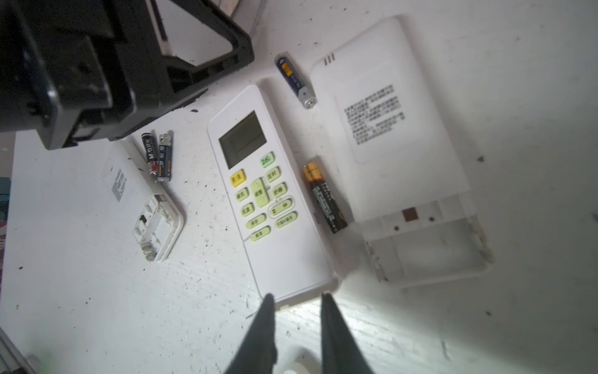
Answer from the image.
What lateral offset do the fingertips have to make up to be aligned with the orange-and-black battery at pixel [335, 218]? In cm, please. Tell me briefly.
2.3 cm right, more or less.
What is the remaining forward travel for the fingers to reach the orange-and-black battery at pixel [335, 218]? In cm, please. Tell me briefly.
Around 4.0 cm forward.
